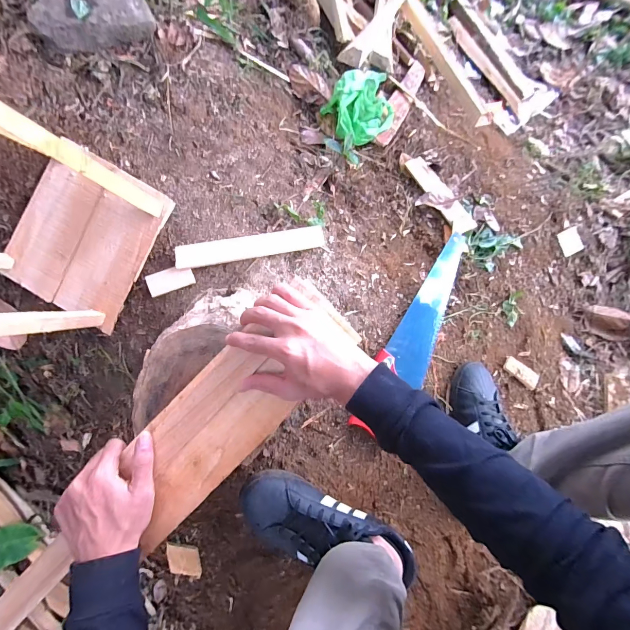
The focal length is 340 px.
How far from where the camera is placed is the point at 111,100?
580mm

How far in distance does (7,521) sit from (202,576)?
1.428ft

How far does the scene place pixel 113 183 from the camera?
0.43 meters

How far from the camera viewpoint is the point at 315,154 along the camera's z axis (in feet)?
2.39

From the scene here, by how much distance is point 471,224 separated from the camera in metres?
0.73

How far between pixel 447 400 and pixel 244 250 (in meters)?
0.45

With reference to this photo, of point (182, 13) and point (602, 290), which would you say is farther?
point (602, 290)

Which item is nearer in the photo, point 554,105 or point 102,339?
point 102,339

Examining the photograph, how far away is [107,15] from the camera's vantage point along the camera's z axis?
0.53 metres

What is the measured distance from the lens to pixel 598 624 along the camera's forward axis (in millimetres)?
221

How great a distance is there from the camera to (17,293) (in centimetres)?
57.7

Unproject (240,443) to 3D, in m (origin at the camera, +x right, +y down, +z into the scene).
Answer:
(-0.087, 0.151, 0.397)

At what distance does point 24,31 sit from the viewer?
0.55 m

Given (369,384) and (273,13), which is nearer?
(369,384)

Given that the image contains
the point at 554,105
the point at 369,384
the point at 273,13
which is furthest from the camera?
the point at 554,105

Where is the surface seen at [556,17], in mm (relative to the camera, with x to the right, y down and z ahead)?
(787, -970, 1106)

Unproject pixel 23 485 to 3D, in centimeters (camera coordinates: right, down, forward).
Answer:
(-58.4, 34.1, 68.0)

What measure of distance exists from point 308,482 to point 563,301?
724 mm

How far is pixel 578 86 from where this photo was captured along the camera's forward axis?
1.10 metres

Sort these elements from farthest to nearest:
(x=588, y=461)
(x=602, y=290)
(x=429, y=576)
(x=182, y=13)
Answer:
1. (x=602, y=290)
2. (x=182, y=13)
3. (x=429, y=576)
4. (x=588, y=461)

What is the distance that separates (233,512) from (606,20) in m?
1.80

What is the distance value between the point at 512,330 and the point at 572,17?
1.17 metres

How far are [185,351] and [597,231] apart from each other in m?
1.00
